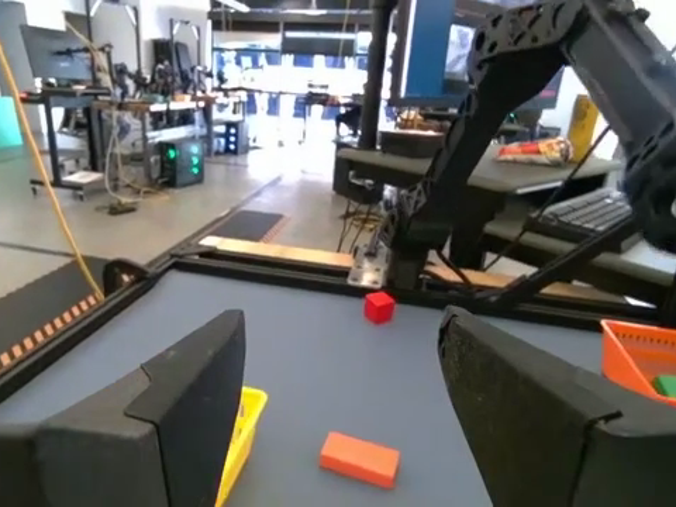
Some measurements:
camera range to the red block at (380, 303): 61.3 cm
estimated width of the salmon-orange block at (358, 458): 3.1 cm
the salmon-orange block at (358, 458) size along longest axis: 6.3 cm
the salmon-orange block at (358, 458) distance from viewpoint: 37.7 cm
